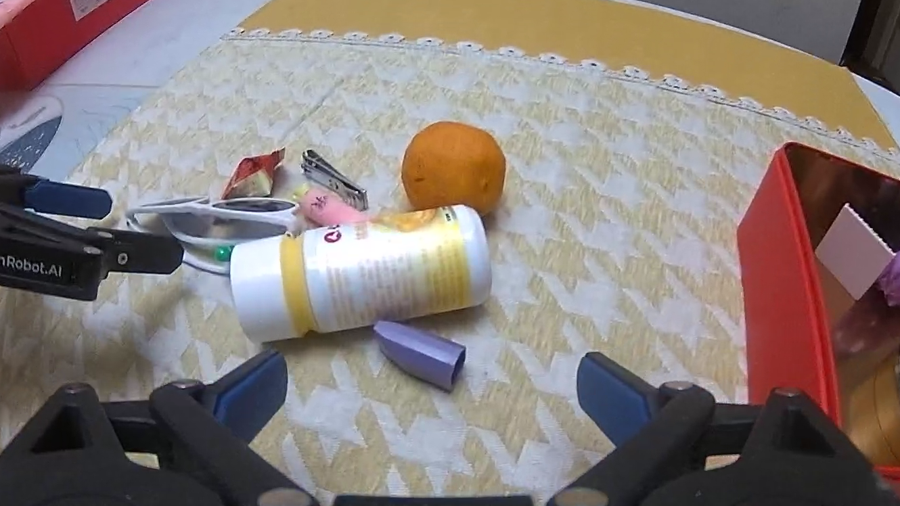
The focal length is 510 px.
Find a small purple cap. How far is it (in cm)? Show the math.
Pixel: (428, 356)
Edge pixels: (374, 332), (460, 370)
Apparent span = √((460 - 374)² + (370 - 332)²) = 94 px
Actual span ≈ 3.8 cm
Distance from the camera = focal length · actual span / apparent span = 510 · 3.8 / 94 = 20.6 cm
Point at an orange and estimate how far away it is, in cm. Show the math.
Pixel: (454, 164)
Edge pixels: (402, 162), (505, 171)
Apparent span = √((505 - 402)² + (171 - 162)²) = 103 px
Actual span ≈ 5.1 cm
Distance from the camera = focal length · actual span / apparent span = 510 · 5.1 / 103 = 25.3 cm
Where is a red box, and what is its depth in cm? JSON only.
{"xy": [789, 350], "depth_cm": 16.5}
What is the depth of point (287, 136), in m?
0.33
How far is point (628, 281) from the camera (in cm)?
24.3
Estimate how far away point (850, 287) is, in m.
0.22
